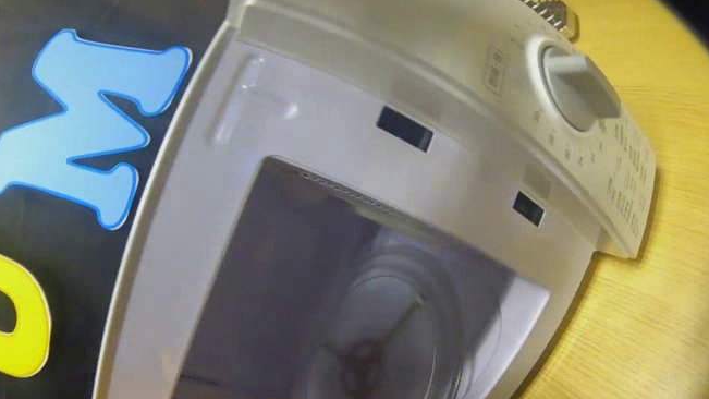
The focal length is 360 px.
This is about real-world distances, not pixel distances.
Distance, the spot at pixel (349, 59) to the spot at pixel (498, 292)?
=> 165 millimetres or so.
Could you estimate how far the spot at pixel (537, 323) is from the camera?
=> Looks like 172 millimetres.
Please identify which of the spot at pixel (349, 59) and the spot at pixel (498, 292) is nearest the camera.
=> The closer one is the spot at pixel (349, 59).
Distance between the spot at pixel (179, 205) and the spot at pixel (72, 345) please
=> Looks like 609 millimetres.
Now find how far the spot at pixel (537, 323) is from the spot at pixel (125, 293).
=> It's about 200 millimetres.
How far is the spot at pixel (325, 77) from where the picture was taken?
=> Depth: 113 millimetres.
